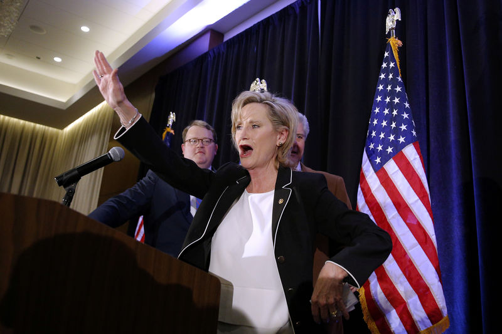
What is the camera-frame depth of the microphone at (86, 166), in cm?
135.1
